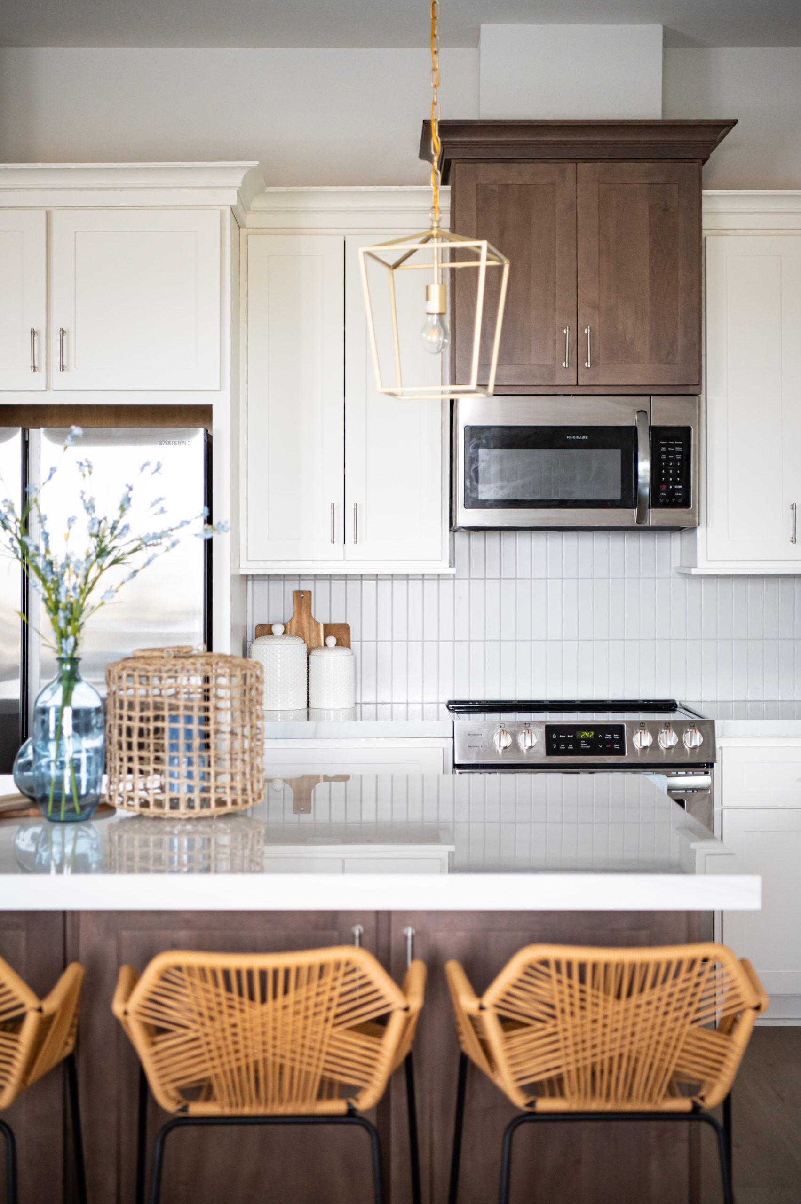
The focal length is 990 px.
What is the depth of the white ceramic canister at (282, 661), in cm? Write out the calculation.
Endpoints: (279, 622), (278, 710)
True size: about 29.5 cm
Size in the image = sqrt((279 - 278)^2 + (710 - 622)^2) = 88 px
Distance from the camera = focal length * true size / size in the image = 990 * 29.5 / 88 = 331.9 cm
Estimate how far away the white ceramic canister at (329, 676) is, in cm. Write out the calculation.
Endpoints: (331, 635), (331, 708)
True size: about 25.1 cm
Size in the image = 708 - 635 = 73 px
Distance from the camera = focal length * true size / size in the image = 990 * 25.1 / 73 = 340.4 cm
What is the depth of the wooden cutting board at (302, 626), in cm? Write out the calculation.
Endpoints: (255, 627), (349, 646)
True size: about 34.5 cm
Size in the image = sqrt((349 - 255)^2 + (646 - 627)^2) = 96 px
Distance from the camera = focal length * true size / size in the image = 990 * 34.5 / 96 = 355.8 cm
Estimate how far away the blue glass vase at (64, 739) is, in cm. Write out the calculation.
Endpoints: (64, 656), (55, 822)
True size: about 28.1 cm
Size in the image = sqrt((64 - 55)^2 + (822 - 656)^2) = 166 px
Distance from the camera = focal length * true size / size in the image = 990 * 28.1 / 166 = 167.6 cm
